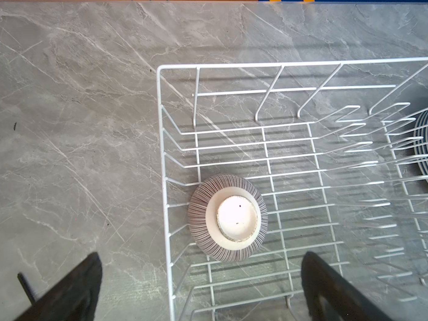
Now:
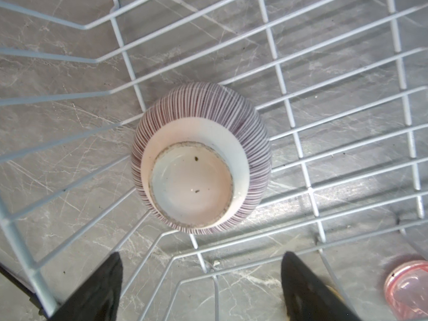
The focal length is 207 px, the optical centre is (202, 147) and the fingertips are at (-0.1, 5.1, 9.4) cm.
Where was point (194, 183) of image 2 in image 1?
[236, 219]
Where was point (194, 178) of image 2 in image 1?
[237, 216]
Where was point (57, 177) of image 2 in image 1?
[118, 211]
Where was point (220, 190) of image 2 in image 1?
[249, 224]
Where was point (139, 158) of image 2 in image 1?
[204, 202]
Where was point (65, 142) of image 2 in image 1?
[135, 188]
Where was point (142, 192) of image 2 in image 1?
[201, 221]
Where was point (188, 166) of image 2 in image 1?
[235, 209]
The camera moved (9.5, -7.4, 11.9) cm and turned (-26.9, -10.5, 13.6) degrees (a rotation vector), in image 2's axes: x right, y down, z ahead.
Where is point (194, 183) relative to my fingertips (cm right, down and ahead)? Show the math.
In image 1: (236, 219)
Lens distortion: small
Without the rotation = (236, 219) rotated by (26.9, 10.5, -13.6) degrees = (280, 106)
Shift in x = 280 - 194 = 86 px
Pixels from centre = 280 - 202 = 78 px
Depth = (focal length * move right - pixels from centre * move ahead) / shift = (207 * 9.5 - 78 * 11.9) / 86 = (1966.5 - 928.2) / 86 = 1038.3 / 86 = 12.1 cm
Right of the camera = (x - centre x) * depth / focal length = (194 - 202) * 12.1 / 207 = -0.5 cm
Down from the camera = (y - centre y) * depth / focal length = (183 - 147) * 12.1 / 207 = 2.1 cm
From the fingertips = (right, down, depth) - fingertips = (-0.5, 2.1, 12.1) - (-0.1, 5.1, 9.4) = (-0.4, -3.0, 2.7) cm
Would the fingertips close on that exact spot? no
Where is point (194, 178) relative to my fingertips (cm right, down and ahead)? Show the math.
In image 1: (237, 216)
Lens distortion: small
Without the rotation = (237, 216) rotated by (26.9, 10.5, -13.6) degrees = (280, 103)
Shift in x = 280 - 194 = 86 px
Pixels from centre = 280 - 202 = 78 px
Depth = (focal length * move right - pixels from centre * move ahead) / shift = (207 * 9.5 - 78 * 11.9) / 86 = (1966.5 - 928.2) / 86 = 1038.3 / 86 = 12.1 cm
Right of the camera = (x - centre x) * depth / focal length = (194 - 202) * 12.1 / 207 = -0.5 cm
Down from the camera = (y - centre y) * depth / focal length = (178 - 147) * 12.1 / 207 = 1.8 cm
From the fingertips = (right, down, depth) - fingertips = (-0.5, 1.8, 12.1) - (-0.1, 5.1, 9.4) = (-0.4, -3.3, 2.7) cm
Would the fingertips close on that exact spot? no
